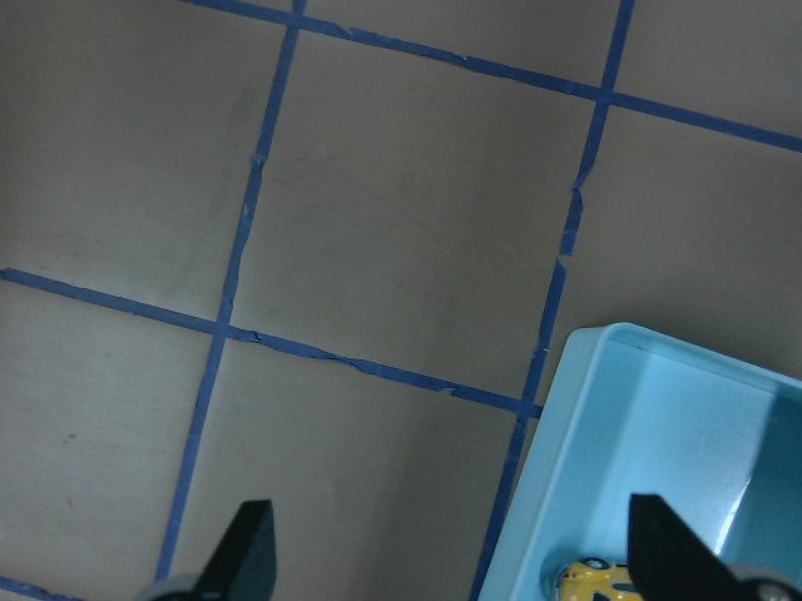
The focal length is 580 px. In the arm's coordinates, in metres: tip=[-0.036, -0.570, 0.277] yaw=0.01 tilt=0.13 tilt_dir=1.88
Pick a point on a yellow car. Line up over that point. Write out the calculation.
Yellow car: at (592, 576)
Spot straight below the gripper: (436, 390)
Offset right in the image ≈ 0.109 m
Offset up in the image ≈ -0.133 m
Image right, in the arm's axes = (cos(yaw), sin(yaw)) = (cos(0.01), sin(0.01)) = (1.000, 0.010)
Image up, in the arm's axes = (-sin(yaw), cos(yaw)) = (-0.010, 1.000)
Move = offset right × image right + offset up × image up = 0.109 × (1.000, 0.010) + (-0.133) × (-0.010, 1.000) = (0.110, -0.132) m
Target = tip + move = (-0.036, -0.570) + (0.110, -0.132) = (0.074, -0.702) m
Distance to move = √(0.110² + (-0.132)²) = 0.172 m
Lined up already (within 0.02 m)? 0.172 ≥ 0.02, so no
